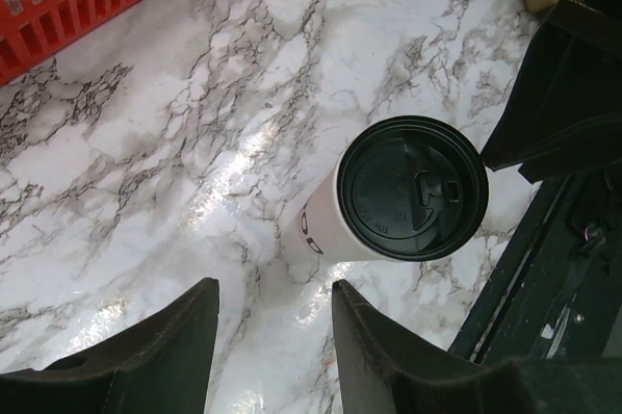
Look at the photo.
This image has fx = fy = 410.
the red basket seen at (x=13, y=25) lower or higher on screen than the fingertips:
Higher.
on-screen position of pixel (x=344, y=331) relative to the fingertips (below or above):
Below.
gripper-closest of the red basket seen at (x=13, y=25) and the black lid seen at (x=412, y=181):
The black lid.
